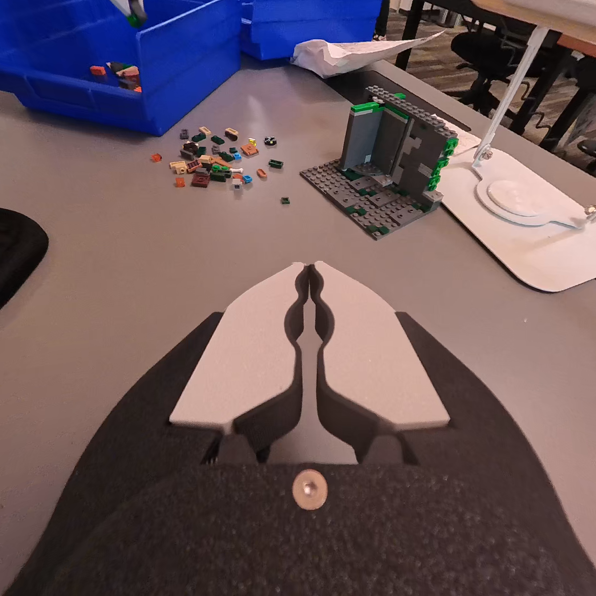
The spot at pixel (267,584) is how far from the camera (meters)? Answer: Roughly 0.042 meters.
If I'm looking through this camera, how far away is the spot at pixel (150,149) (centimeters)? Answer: It's roughly 34.2 centimeters from the lens.
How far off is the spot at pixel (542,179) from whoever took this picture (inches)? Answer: It's 13.9 inches away.
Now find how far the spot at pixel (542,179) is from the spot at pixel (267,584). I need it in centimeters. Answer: approx 48.4 centimeters
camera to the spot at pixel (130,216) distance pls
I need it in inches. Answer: Its depth is about 10.9 inches.
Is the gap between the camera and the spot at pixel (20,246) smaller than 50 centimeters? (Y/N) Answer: Y
